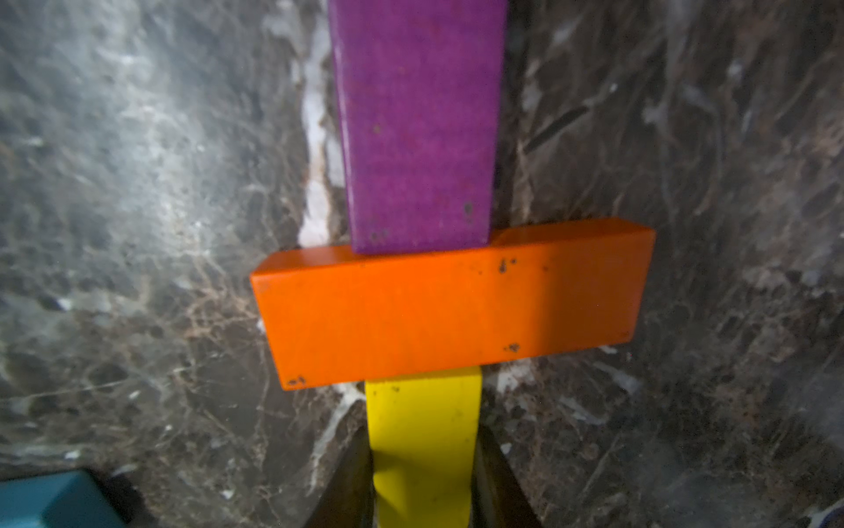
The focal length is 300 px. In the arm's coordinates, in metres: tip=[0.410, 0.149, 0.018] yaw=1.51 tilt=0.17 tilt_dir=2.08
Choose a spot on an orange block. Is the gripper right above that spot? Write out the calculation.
Orange block: at (452, 301)
Spot straight below the gripper: (419, 440)
Error right in the picture ~ 0.006 m
Error up in the picture ~ 0.051 m
Picture right, in the arm's axes = (cos(yaw), sin(yaw)) = (cos(1.51), sin(1.51)) = (0.061, 0.998)
Picture up, in the arm's axes = (-sin(yaw), cos(yaw)) = (-0.998, 0.061)
Move = error right * picture right + error up * picture up = 0.006 * (0.061, 0.998) + 0.051 * (-0.998, 0.061) = (-0.051, 0.009) m
Goal = tip + move = (0.410, 0.149) + (-0.051, 0.009) = (0.359, 0.158) m
Distance to move = sqrt((-0.051)**2 + 0.009**2) = 0.052 m
Lined up (within 0.02 m)? 0.052 >= 0.02, so no
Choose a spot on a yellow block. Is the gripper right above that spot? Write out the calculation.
Yellow block: at (422, 420)
Spot straight below the gripper: (419, 440)
Error right in the picture ~ -0.001 m
Error up in the picture ~ 0.019 m
Picture right, in the arm's axes = (cos(yaw), sin(yaw)) = (cos(1.51), sin(1.51)) = (0.061, 0.998)
Picture up, in the arm's axes = (-sin(yaw), cos(yaw)) = (-0.998, 0.061)
Move = error right * picture right + error up * picture up = -0.001 * (0.061, 0.998) + 0.019 * (-0.998, 0.061) = (-0.019, 0.000) m
Goal = tip + move = (0.410, 0.149) + (-0.019, 0.000) = (0.391, 0.149) m
Distance to move = sqrt((-0.019)**2 + 0.000**2) = 0.019 m
Lined up (within 0.02 m)? 0.019 < 0.02, so yes
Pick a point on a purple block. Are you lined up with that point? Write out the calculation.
Purple block: at (417, 128)
Spot straight below the gripper: (419, 440)
Error right in the picture ~ -0.002 m
Error up in the picture ~ 0.084 m
Picture right, in the arm's axes = (cos(yaw), sin(yaw)) = (cos(1.51), sin(1.51)) = (0.061, 0.998)
Picture up, in the arm's axes = (-sin(yaw), cos(yaw)) = (-0.998, 0.061)
Move = error right * picture right + error up * picture up = -0.002 * (0.061, 0.998) + 0.084 * (-0.998, 0.061) = (-0.084, 0.003) m
Goal = tip + move = (0.410, 0.149) + (-0.084, 0.003) = (0.326, 0.152) m
Distance to move = sqrt((-0.084)**2 + 0.003**2) = 0.084 m
Lined up (within 0.02 m)? 0.084 >= 0.02, so no
